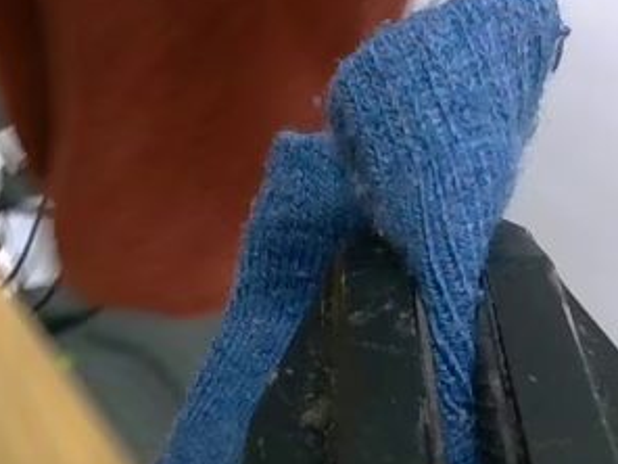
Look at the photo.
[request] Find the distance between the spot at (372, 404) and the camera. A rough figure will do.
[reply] About 0.07 m.
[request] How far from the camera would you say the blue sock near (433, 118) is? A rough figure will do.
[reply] 0.08 m or so.
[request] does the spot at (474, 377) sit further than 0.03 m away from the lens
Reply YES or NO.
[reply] YES
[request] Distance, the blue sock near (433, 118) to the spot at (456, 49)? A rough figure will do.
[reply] 0.01 m or so.
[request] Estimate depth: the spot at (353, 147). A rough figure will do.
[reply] 0.09 m, roughly.
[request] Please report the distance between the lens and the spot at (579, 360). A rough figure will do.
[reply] Depth: 0.07 m.
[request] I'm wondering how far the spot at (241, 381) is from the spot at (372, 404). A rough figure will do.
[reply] It comes to 0.03 m.
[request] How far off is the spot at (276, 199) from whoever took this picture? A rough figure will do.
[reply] 0.10 m from the camera.
